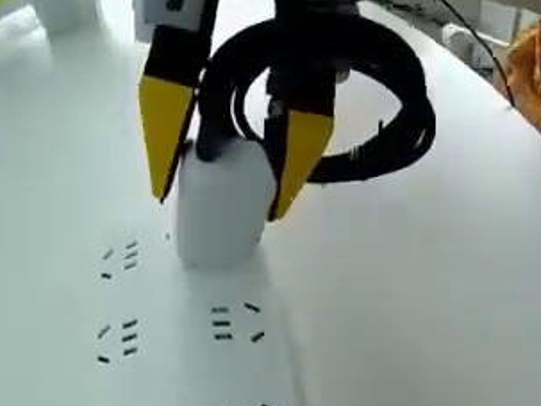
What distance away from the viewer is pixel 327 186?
0.254m

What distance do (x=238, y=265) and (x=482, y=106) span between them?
1.151 feet

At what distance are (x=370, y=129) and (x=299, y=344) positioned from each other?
201 millimetres

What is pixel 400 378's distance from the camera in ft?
0.526

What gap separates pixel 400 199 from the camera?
0.813 ft

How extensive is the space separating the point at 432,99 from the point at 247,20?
1.030 ft

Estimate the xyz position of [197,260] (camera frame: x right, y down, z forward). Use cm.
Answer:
(-3.4, 2.7, 17.4)

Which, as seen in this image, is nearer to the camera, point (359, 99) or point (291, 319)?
point (291, 319)

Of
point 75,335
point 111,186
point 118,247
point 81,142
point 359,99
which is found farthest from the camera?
point 359,99

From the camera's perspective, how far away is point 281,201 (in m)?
0.162

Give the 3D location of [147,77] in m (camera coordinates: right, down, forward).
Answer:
(-0.042, -0.048, 0.130)

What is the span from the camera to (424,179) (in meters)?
0.265

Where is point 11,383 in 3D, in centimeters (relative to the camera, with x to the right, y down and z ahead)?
(-13.6, 8.9, 14.8)

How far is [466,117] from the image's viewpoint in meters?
0.344

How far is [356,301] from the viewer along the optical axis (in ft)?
0.626

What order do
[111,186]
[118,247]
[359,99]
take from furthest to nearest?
[359,99] > [111,186] > [118,247]

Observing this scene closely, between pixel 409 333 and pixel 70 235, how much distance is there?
0.214m

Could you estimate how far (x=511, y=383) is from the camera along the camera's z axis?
15.7 cm

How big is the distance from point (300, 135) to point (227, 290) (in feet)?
0.253

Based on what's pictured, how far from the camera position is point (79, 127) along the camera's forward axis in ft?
1.067

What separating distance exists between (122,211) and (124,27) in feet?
1.597

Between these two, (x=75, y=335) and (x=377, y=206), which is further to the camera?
(x=377, y=206)

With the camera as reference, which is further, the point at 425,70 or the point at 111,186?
the point at 425,70
